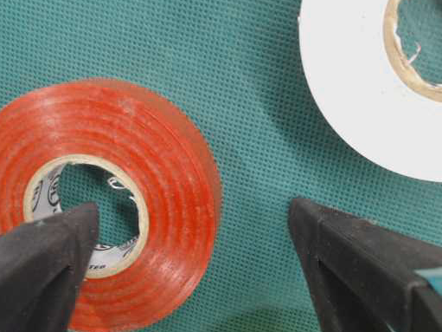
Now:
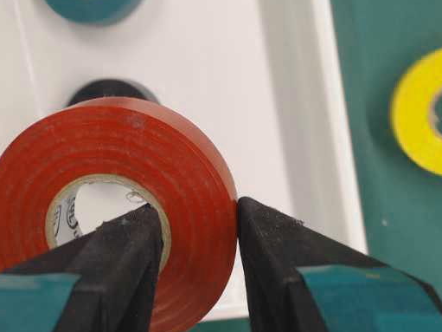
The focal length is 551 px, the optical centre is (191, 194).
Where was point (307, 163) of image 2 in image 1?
out of view
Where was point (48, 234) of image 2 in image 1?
moved
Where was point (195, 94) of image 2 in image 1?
out of view
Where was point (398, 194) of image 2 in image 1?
out of view
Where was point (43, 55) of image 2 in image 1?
out of view
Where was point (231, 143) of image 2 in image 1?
out of view
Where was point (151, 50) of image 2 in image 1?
out of view
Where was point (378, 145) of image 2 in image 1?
out of view
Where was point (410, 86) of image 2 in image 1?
out of view
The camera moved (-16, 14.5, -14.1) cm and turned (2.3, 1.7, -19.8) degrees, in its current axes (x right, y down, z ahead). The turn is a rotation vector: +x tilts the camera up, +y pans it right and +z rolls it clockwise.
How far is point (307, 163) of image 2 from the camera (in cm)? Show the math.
Same point in image 1: out of view, so can't triangulate
Depth by eye ≈ 34.3 cm
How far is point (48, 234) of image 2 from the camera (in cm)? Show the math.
Same point in image 1: it moved, so can't triangulate
Depth by eye ≈ 13.1 cm
